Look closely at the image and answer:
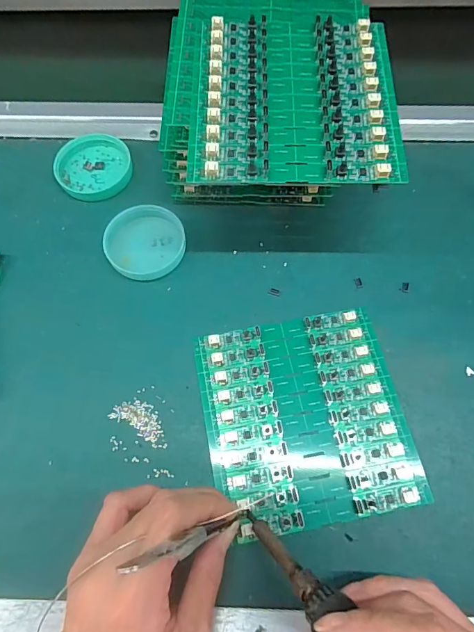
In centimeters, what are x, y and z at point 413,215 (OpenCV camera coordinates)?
(15.2, -8.6, 34.5)

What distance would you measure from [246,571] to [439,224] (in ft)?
0.99

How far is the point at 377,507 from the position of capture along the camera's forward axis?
0.26 meters

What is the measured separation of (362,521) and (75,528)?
0.18 metres

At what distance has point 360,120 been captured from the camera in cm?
26.0

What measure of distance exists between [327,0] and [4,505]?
1.398 feet

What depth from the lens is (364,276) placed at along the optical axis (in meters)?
0.32

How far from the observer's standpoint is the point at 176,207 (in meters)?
0.35

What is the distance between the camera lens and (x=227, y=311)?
0.31 m

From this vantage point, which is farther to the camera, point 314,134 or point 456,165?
point 456,165

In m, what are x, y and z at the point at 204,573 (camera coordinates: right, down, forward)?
(-0.017, 0.136, 0.213)

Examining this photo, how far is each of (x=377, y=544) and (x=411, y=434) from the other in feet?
0.24

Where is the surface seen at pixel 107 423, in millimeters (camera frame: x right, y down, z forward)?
(-90, 75, 279)

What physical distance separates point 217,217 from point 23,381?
0.20 metres

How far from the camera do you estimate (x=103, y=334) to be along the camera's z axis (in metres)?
0.30

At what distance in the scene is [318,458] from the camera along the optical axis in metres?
0.27

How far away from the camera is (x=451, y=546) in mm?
247

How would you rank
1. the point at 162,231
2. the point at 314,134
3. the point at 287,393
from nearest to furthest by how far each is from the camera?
the point at 314,134 → the point at 287,393 → the point at 162,231

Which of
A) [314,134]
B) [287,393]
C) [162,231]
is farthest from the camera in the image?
[162,231]

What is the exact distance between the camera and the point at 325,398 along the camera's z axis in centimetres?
28.3

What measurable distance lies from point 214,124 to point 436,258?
205mm

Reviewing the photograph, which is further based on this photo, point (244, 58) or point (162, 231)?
point (162, 231)

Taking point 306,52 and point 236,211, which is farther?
point 236,211
